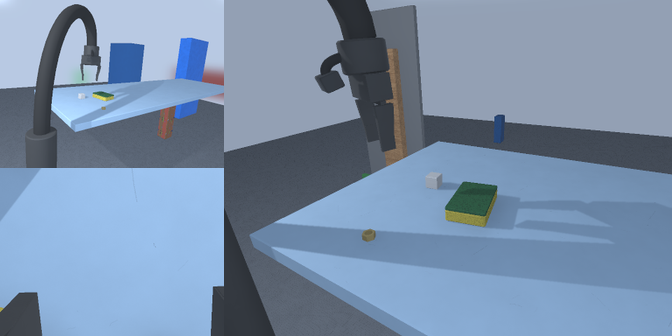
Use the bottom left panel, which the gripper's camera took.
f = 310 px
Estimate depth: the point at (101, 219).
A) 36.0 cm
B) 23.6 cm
B
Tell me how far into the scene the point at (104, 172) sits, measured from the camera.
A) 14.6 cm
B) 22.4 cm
B
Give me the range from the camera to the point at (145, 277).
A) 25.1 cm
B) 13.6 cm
A
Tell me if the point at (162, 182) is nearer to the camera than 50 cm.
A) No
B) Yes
B
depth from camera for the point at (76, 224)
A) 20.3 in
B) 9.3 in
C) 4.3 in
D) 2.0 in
B
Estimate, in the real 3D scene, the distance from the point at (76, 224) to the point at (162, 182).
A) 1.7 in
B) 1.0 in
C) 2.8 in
C
